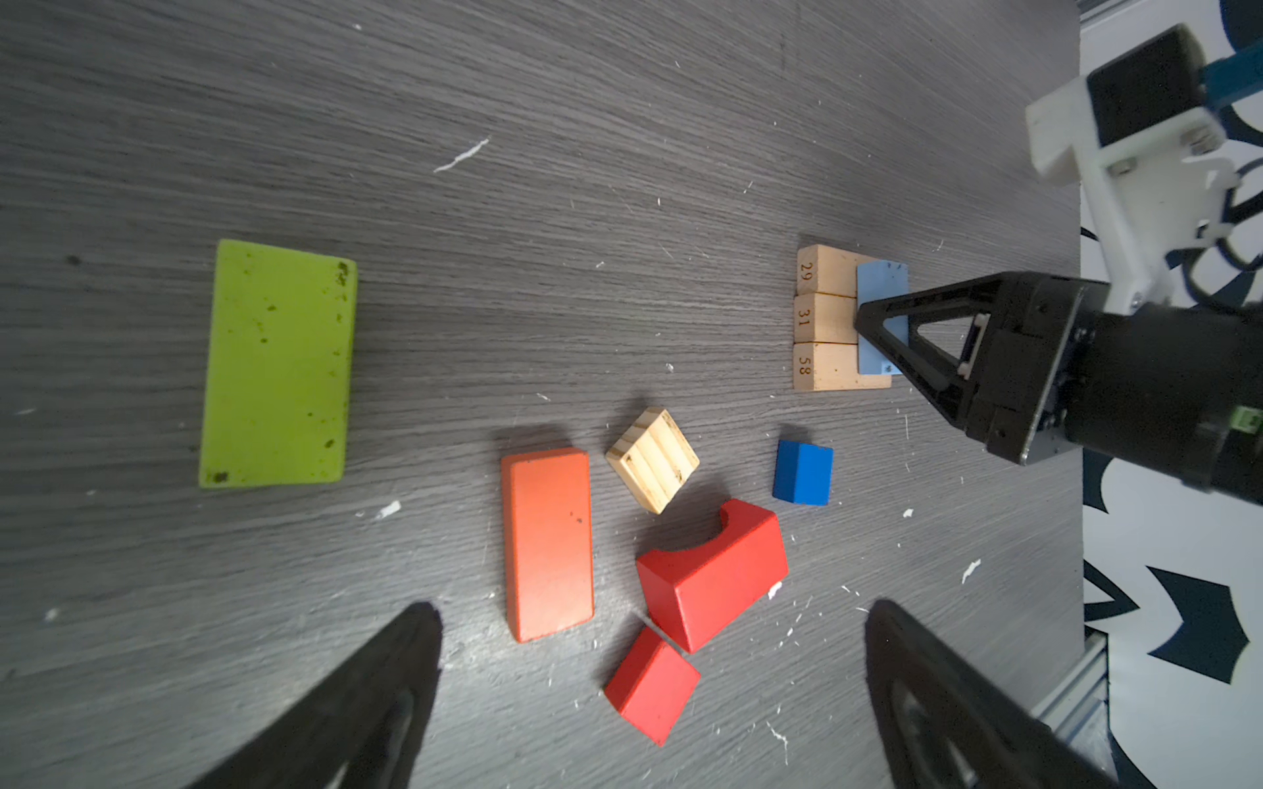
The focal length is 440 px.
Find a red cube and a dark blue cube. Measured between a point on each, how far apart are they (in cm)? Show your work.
Red cube: at (653, 682), depth ≈ 18.1 cm
Dark blue cube: at (803, 472), depth ≈ 23.1 cm
Offset in the image plane ≈ 10.6 cm
Depth offset = 23.1 - 18.1 = 5.0 cm
Straight-line distance = √(offset in the image plane² + depth offset²) = √(10.6² + 5.0²) = 11.7 cm
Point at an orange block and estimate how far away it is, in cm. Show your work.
Position in the image: (546, 543)
Edges: (545, 451), (552, 634)
Apparent span = √((552 - 545)² + (634 - 451)²) = 183 px
Physical span ≈ 6.1 cm
Depth = focal length × physical span / apparent span = 440 × 6.1 / 183 = 14.7 cm
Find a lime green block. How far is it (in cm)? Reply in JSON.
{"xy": [277, 362], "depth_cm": 11.9}
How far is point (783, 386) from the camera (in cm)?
24.4
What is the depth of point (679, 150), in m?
0.207
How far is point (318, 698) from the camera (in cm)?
6.6
